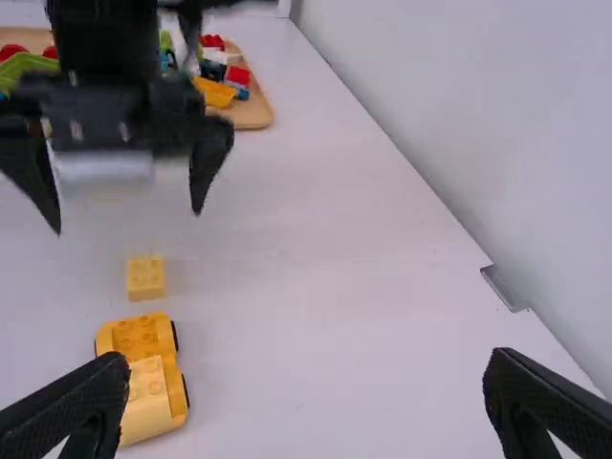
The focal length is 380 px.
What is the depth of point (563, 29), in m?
0.39
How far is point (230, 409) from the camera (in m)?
0.30
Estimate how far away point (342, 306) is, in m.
0.39
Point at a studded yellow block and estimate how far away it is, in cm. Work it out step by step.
Location: (145, 272)
Edge pixels: (144, 257), (147, 299)
Size in the image = sqrt((147 - 144)^2 + (299 - 257)^2) = 42 px
Real size: about 4.0 cm
Depth = focal length * real size / size in the image = 380 * 4.0 / 42 = 36.2 cm
